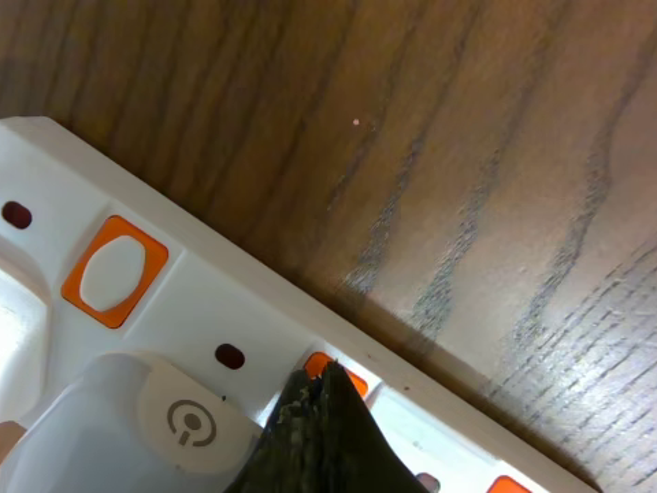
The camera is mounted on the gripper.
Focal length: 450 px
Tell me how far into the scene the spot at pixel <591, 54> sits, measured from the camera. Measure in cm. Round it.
Around 10 cm.
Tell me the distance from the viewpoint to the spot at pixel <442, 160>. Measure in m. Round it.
It's 0.10 m away.
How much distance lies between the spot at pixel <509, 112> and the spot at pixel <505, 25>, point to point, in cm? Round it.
They're about 2 cm apart.
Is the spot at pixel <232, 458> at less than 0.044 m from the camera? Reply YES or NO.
NO
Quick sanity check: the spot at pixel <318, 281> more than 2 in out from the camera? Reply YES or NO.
YES
